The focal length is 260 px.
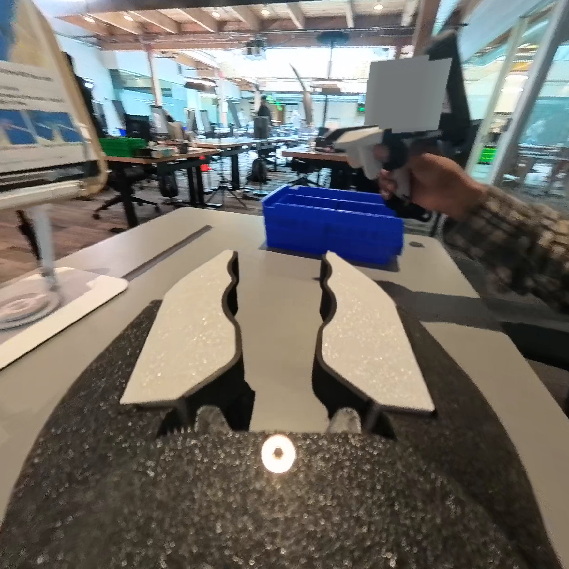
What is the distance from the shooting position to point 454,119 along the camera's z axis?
0.32m

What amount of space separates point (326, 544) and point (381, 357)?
4.3 centimetres

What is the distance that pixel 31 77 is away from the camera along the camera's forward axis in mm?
298

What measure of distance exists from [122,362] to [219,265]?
52 millimetres

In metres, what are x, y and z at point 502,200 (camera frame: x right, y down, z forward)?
(0.266, -0.104, 0.318)

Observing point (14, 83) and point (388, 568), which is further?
point (14, 83)

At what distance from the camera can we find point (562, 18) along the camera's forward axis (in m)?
2.52

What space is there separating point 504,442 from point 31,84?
504 mm

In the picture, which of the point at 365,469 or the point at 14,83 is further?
the point at 14,83

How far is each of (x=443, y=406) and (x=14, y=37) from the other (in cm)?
51.1

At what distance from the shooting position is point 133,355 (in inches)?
2.84

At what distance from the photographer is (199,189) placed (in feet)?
10.99

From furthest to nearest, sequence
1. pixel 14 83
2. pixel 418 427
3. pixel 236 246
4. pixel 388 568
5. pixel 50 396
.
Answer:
pixel 236 246, pixel 14 83, pixel 50 396, pixel 418 427, pixel 388 568

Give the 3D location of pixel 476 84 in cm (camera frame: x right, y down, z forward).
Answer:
(332.9, -348.7, 443.2)

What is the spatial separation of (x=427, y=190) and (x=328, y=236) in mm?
218

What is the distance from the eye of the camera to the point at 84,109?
1.194 feet

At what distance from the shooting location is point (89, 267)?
0.47m

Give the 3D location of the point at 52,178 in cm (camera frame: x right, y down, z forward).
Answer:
(-29.6, -13.7, 32.5)

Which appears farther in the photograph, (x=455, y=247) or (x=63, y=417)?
(x=455, y=247)

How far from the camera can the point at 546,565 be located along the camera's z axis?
1.72 inches

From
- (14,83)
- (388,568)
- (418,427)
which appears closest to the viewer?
(388,568)

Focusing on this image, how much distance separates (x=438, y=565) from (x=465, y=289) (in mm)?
528

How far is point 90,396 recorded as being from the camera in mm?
63
